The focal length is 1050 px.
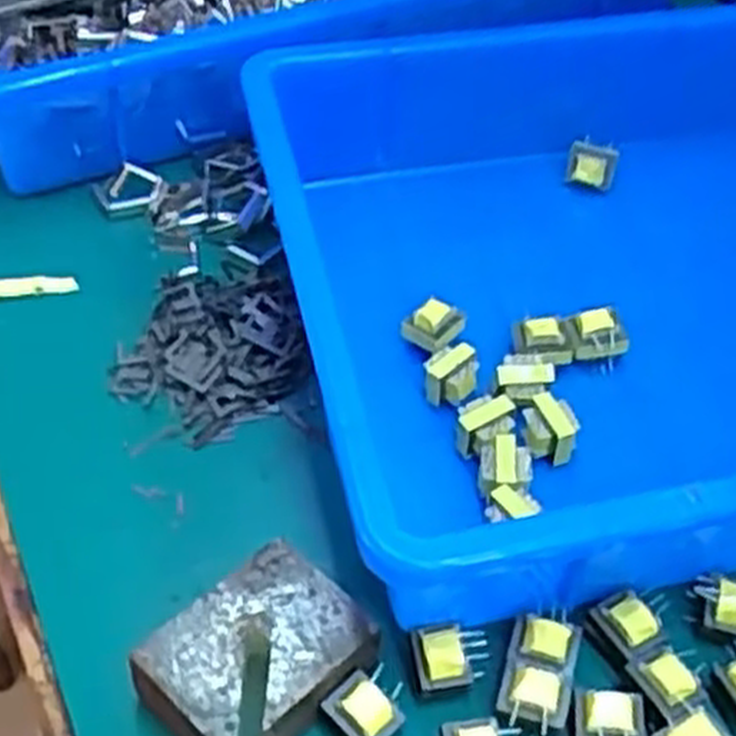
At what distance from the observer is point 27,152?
0.445 m

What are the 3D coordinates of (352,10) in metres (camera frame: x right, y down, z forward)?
(-0.006, -0.148, 0.437)

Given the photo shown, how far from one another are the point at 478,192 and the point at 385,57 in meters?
0.072

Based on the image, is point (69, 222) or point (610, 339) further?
point (69, 222)

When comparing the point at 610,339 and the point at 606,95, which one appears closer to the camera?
the point at 610,339

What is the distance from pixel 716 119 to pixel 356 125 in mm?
155

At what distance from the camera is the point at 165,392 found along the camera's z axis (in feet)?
1.238

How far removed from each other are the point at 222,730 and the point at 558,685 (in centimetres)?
9.4

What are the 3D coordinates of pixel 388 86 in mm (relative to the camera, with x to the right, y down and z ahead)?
(8, -115, 429)

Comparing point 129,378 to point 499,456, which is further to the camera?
point 129,378

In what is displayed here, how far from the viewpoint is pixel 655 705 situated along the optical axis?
29.1 cm

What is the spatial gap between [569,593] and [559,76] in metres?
0.229

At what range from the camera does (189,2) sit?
0.468 meters

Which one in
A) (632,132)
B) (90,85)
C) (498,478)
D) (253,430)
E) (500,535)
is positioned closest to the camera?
(500,535)

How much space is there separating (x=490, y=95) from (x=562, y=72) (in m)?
0.031

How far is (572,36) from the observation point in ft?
1.393

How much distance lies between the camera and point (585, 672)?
0.298 m

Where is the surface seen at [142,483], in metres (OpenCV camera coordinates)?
(-0.076, 0.039, 0.355)

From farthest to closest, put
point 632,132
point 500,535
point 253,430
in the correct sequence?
point 632,132, point 253,430, point 500,535

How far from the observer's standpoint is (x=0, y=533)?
1.137ft

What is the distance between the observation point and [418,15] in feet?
1.488

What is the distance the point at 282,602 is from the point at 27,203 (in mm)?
238

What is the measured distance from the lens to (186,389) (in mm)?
375
